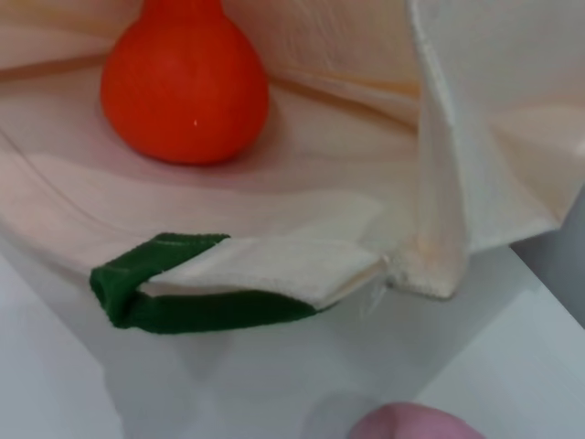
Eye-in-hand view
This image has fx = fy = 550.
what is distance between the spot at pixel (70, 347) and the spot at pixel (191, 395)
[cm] 4.9 centimeters
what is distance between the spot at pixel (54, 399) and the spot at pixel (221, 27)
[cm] 17.8 centimeters
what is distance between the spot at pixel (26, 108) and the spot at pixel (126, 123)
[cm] 6.0 centimeters
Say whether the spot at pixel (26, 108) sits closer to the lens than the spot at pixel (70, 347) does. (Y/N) N
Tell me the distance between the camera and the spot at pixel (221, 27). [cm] 26.7 centimeters
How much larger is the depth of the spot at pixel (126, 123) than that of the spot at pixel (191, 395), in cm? 6.6 centimeters
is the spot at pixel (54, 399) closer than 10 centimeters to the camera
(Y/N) N
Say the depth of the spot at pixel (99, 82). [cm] 32.3 centimeters
